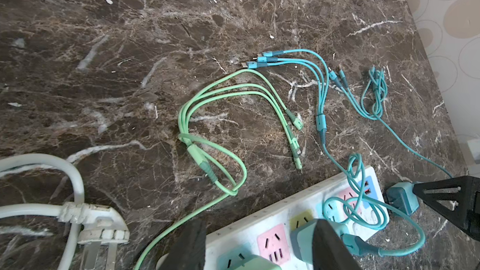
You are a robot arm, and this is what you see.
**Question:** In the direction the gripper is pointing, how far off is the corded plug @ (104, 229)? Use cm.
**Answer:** Looking down the gripper's axis, the fingertips are behind the corded plug @ (104, 229) by 4.7 cm.

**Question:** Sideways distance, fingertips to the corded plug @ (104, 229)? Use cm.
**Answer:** The off-center distance of the corded plug @ (104, 229) from the gripper centerline is 11.1 cm left.

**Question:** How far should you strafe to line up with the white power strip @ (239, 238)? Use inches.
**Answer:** The lateral offset of the white power strip @ (239, 238) from the gripper fingertips is 0.7 in left.

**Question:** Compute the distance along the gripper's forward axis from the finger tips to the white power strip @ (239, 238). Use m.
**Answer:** The approach-axis offset between the TCP and the white power strip @ (239, 238) is 0.076 m.

